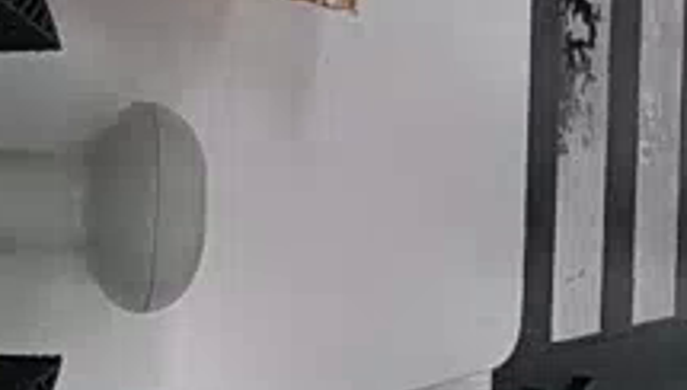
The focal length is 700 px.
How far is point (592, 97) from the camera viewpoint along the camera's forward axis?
2513mm

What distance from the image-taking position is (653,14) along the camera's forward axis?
9.765ft

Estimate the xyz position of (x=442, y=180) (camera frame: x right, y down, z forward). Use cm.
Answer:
(6.0, -0.9, 43.5)

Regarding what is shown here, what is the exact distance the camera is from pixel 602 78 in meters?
2.577

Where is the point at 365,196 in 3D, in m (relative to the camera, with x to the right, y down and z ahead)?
(0.011, 0.001, 0.379)

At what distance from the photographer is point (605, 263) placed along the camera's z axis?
8.633 ft

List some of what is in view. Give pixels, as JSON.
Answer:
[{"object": "scanner", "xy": [148, 209]}]

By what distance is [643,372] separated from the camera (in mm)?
2949

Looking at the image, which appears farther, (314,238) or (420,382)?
(420,382)

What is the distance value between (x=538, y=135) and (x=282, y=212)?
1985mm

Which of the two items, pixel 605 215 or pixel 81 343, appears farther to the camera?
pixel 605 215

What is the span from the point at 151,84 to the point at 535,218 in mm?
2038

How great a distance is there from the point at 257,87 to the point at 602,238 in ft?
8.150

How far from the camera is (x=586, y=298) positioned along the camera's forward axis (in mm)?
2501

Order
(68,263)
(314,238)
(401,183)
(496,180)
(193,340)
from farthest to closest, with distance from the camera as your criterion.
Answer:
(496,180), (401,183), (314,238), (193,340), (68,263)

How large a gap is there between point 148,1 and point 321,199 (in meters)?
0.130

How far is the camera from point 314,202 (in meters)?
0.349

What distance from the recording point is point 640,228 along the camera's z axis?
9.509 ft
